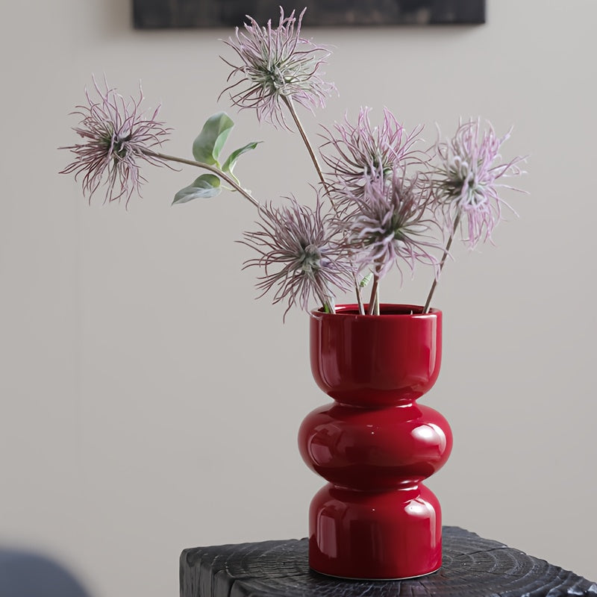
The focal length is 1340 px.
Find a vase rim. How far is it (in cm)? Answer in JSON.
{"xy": [383, 310], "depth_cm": 114.0}
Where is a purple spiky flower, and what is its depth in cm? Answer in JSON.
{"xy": [114, 142], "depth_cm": 104.5}
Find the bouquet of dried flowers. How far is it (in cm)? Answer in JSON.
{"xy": [349, 169], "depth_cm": 105.7}
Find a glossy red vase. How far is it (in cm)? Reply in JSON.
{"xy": [374, 443], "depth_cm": 105.6}
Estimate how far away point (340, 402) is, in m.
1.09
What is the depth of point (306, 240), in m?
1.01
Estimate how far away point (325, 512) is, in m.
1.08
